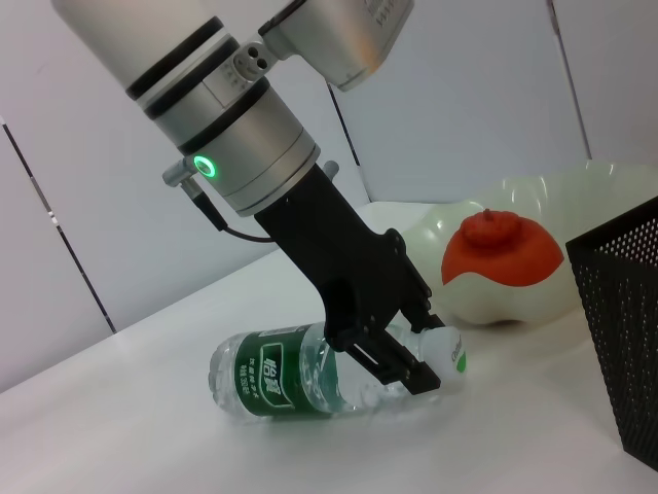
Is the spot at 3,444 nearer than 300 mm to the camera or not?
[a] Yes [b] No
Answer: b
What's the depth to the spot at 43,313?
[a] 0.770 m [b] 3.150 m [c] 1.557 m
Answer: a
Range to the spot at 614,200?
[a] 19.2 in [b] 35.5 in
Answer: a
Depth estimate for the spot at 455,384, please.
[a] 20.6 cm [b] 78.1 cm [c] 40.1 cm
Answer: c
